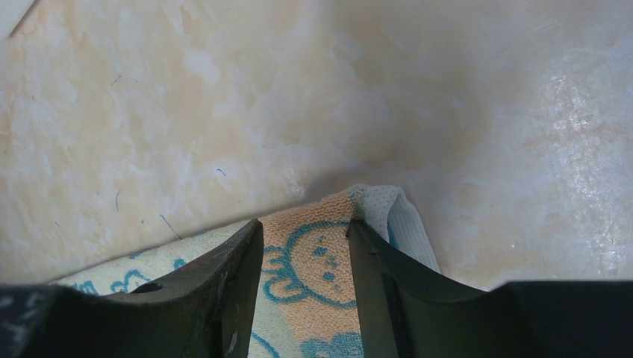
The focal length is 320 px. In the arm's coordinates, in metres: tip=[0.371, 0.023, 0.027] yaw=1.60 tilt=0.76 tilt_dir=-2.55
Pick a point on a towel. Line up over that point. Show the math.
Towel: pixel (306, 326)
Going straight down, the gripper lands at: (315, 220)
Error right in the picture ≈ -0.008 m
Error up in the picture ≈ -0.066 m
Picture right, in the arm's axes = (cos(yaw), sin(yaw)) = (cos(1.60), sin(1.60)) = (-0.029, 1.000)
Picture up, in the arm's axes = (-sin(yaw), cos(yaw)) = (-1.000, -0.029)
Move = error right × picture right + error up × picture up = -0.008 × (-0.029, 1.000) + (-0.066) × (-1.000, -0.029) = (0.066, -0.006) m
Goal = tip + move = (0.371, 0.023) + (0.066, -0.006) = (0.437, 0.017) m
Length of the move = √(0.066² + (-0.006)²) = 0.066 m
Lined up already (within 0.02 m)? 0.066 ≥ 0.02, so no
